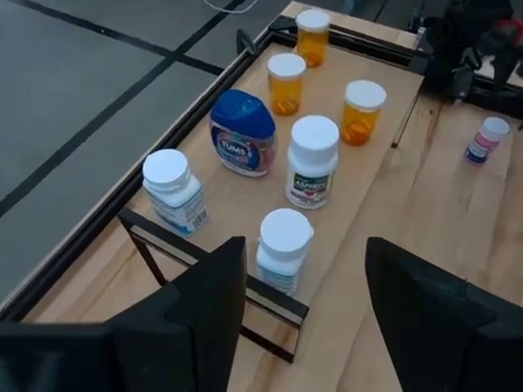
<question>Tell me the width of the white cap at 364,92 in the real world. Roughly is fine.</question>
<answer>Just about 4 cm.</answer>
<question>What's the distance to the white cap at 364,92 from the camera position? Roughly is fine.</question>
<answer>Roughly 40 cm.</answer>
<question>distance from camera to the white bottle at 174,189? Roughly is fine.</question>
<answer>It's 32 cm away.</answer>
